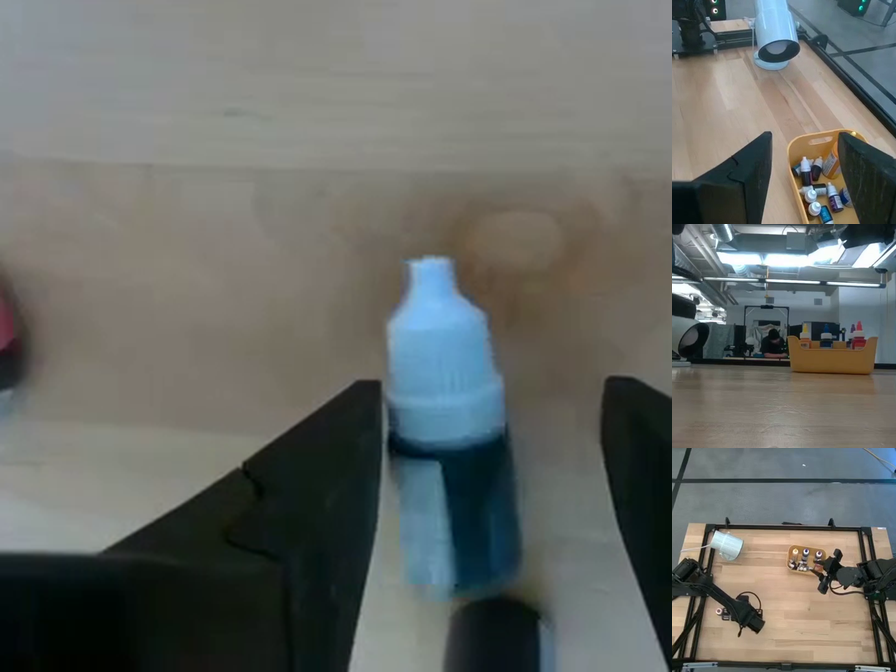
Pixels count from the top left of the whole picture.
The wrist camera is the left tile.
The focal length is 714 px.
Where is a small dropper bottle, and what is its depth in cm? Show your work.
Location: (445, 440)
Edge pixels: (429, 257), (468, 594)
Span in pixels = √((468 - 429)² + (594 - 257)²) = 339 px
Real span ≈ 4.8 cm
Depth = focal length × real span / span in pixels = 714 × 4.8 / 339 = 10.1 cm
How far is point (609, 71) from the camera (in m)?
0.101
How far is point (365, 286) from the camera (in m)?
0.115
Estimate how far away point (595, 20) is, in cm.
10.0
